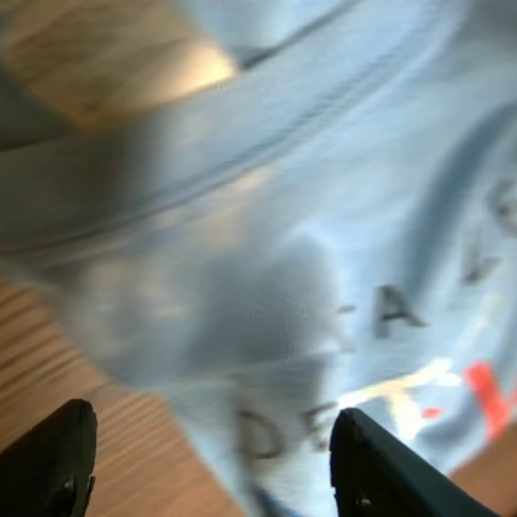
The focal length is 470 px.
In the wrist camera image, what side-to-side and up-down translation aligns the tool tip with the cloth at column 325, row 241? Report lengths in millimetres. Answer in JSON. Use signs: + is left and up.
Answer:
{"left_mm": -36, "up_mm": 10}
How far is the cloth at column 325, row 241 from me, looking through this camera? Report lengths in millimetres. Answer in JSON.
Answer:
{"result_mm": 153}
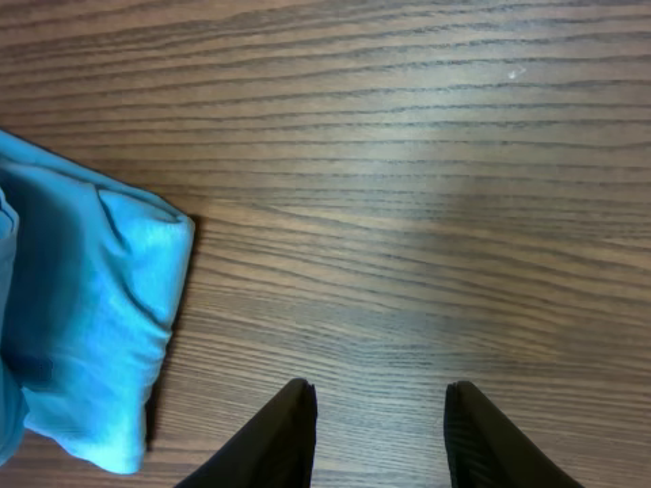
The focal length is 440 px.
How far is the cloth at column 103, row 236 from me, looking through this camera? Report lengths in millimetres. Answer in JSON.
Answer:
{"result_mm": 248}
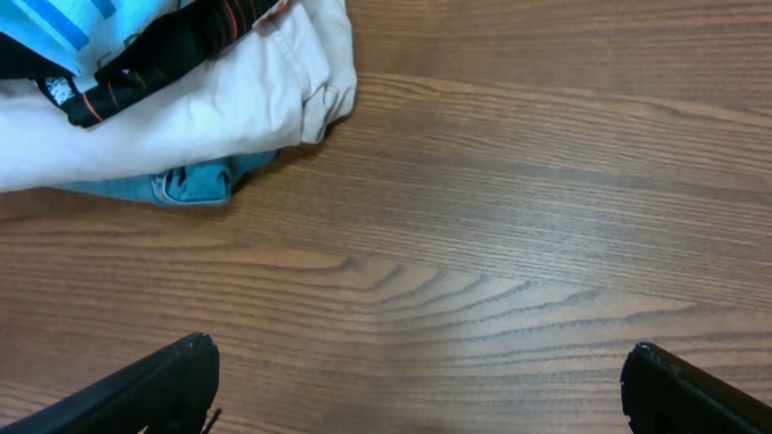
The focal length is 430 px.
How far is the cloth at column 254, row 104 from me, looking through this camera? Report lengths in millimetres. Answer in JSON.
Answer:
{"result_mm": 287}
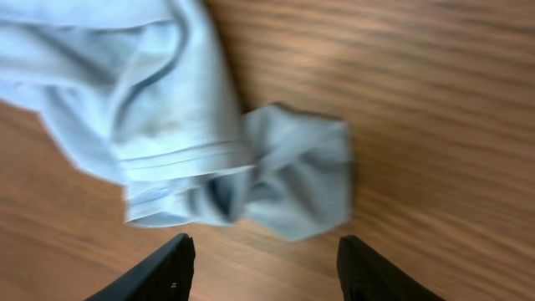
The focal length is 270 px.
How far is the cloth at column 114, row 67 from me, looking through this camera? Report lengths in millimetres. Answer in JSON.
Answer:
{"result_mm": 206}
